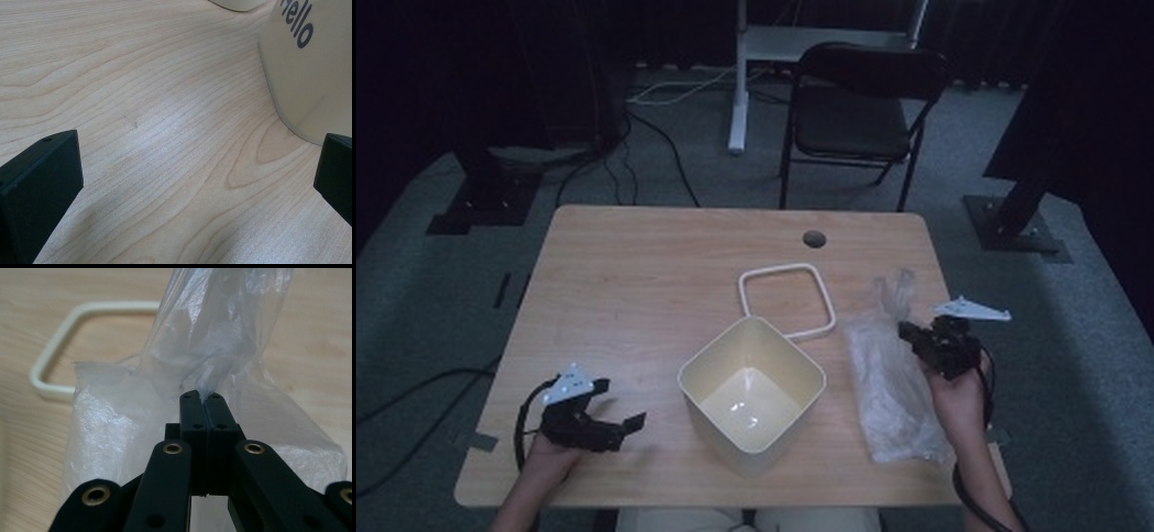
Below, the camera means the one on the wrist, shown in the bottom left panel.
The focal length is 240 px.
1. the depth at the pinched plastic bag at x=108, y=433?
18.9 centimeters
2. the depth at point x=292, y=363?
25.7 centimeters
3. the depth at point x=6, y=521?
19.8 centimeters
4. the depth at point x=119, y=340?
31.7 centimeters
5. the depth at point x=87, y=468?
19.2 centimeters
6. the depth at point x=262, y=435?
19.5 centimeters
